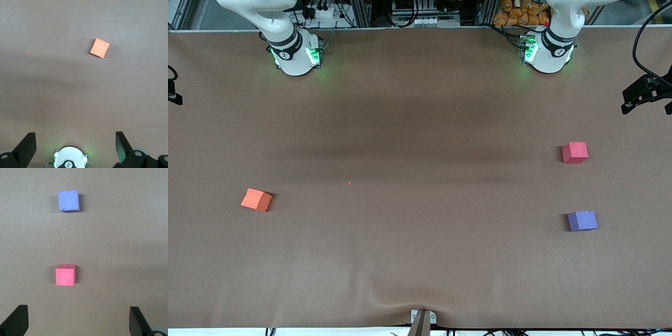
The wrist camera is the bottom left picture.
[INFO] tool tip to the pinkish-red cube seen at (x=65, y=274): 420mm
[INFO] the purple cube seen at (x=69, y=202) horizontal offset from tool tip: Left by 54mm
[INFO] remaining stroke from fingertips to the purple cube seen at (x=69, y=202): 395mm
